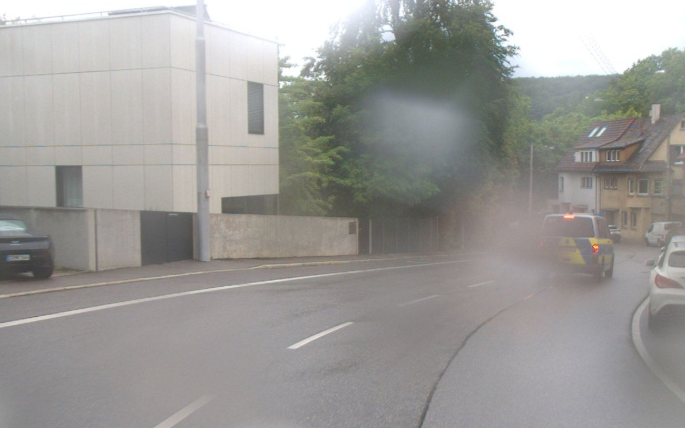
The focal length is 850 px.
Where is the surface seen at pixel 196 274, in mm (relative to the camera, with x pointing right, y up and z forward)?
(-3680, -1445, 21437)

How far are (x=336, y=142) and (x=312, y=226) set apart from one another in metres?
7.91

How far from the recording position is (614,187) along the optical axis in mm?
79848

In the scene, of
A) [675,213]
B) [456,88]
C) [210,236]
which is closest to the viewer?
[210,236]

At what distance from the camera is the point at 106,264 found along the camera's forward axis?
2051 centimetres

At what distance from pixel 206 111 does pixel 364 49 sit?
11.3m

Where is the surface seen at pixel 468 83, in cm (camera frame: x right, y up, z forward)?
(588, 582, 3976)

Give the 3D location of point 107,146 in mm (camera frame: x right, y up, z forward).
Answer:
(-7530, 2048, 27380)

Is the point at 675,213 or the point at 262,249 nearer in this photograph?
the point at 262,249

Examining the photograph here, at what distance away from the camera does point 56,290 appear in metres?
16.2

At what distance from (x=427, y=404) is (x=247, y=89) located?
78.9 feet

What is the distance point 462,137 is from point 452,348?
30.1 m

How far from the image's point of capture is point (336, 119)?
38371 mm

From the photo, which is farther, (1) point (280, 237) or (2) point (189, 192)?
(1) point (280, 237)

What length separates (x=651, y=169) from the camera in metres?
74.1

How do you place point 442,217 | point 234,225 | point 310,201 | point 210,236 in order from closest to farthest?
point 210,236
point 234,225
point 310,201
point 442,217

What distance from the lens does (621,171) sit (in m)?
75.1

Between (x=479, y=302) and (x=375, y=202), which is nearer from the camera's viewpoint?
(x=479, y=302)

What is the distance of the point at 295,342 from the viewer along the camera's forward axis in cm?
1118

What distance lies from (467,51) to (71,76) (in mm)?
19592

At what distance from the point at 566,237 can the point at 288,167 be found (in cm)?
1472

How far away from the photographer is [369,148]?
4096 cm

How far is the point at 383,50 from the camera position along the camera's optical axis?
1727 inches
